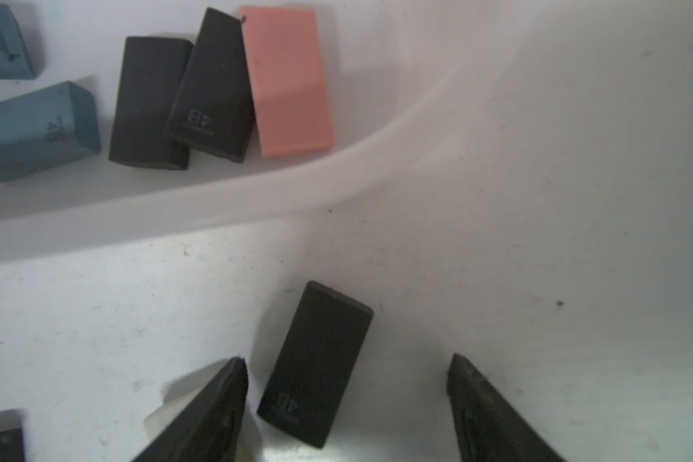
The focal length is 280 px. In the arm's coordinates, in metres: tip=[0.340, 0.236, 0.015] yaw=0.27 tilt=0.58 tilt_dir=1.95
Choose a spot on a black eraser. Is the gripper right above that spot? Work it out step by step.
Black eraser: at (316, 353)
Going straight down, the gripper lands at: (346, 372)
Gap right in the picture ≈ -0.011 m
Gap up in the picture ≈ 0.006 m
Picture right, in the arm's axes = (cos(yaw), sin(yaw)) = (cos(0.27), sin(0.27)) = (0.964, 0.267)
Picture up, in the arm's axes = (-sin(yaw), cos(yaw)) = (-0.267, 0.964)
Move = gap right * picture right + gap up * picture up = -0.011 * (0.964, 0.267) + 0.006 * (-0.267, 0.964) = (-0.012, 0.003) m
New position = tip + move = (0.340, 0.236) + (-0.012, 0.003) = (0.328, 0.239) m
Length of the move = sqrt((-0.012)^2 + 0.003^2) = 0.012 m
Lined up (within 0.02 m)? 0.012 < 0.02, so yes
